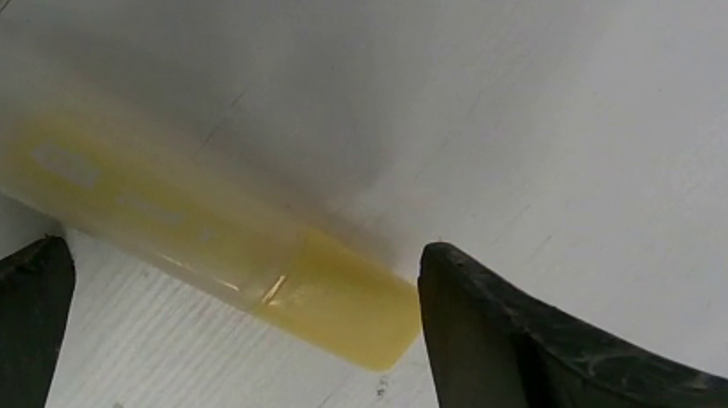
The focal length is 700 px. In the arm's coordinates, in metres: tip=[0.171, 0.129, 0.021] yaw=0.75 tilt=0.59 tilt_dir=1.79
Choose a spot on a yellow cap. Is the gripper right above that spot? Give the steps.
Yellow cap: pixel (338, 301)
Spot straight below the gripper: (241, 254)
Offset right in the picture: about 0.020 m
Offset up in the picture: about -0.011 m
Picture right, in the arm's axes = (cos(yaw), sin(yaw)) = (cos(0.75), sin(0.75)) = (0.732, 0.682)
Picture up, in the arm's axes = (-sin(yaw), cos(yaw)) = (-0.682, 0.732)
Move = offset right * picture right + offset up * picture up = 0.020 * (0.732, 0.682) + (-0.011) * (-0.682, 0.732) = (0.022, 0.006) m
Goal = tip + move = (0.171, 0.129) + (0.022, 0.006) = (0.193, 0.135) m
Distance to move = sqrt(0.022^2 + 0.006^2) = 0.023 m
Lined up (within 0.02 m)? 0.023 >= 0.02, so no
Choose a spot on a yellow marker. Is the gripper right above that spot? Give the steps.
Yellow marker: pixel (88, 164)
Spot straight below the gripper: (241, 254)
Offset right in the picture: about -0.029 m
Offset up in the picture: about 0.024 m
Picture right, in the arm's axes = (cos(yaw), sin(yaw)) = (cos(0.75), sin(0.75)) = (0.732, 0.682)
Picture up, in the arm's axes = (-sin(yaw), cos(yaw)) = (-0.682, 0.732)
Move = offset right * picture right + offset up * picture up = -0.029 * (0.732, 0.682) + 0.024 * (-0.682, 0.732) = (-0.038, -0.002) m
Goal = tip + move = (0.171, 0.129) + (-0.038, -0.002) = (0.133, 0.127) m
Distance to move = sqrt((-0.038)^2 + (-0.002)^2) = 0.038 m
Lined up (within 0.02 m)? 0.038 >= 0.02, so no
